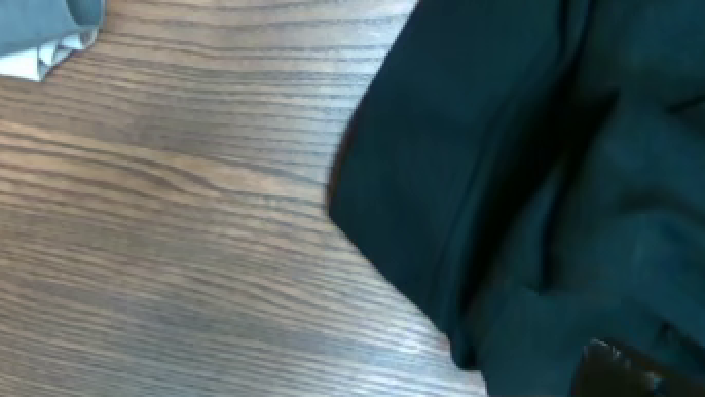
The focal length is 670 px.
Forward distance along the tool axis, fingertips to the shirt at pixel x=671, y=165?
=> Around 14.1 cm.
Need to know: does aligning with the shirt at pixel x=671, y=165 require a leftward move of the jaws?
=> No.
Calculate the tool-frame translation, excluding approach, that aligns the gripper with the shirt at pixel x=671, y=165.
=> 15.0 cm to the right, 4.8 cm down.
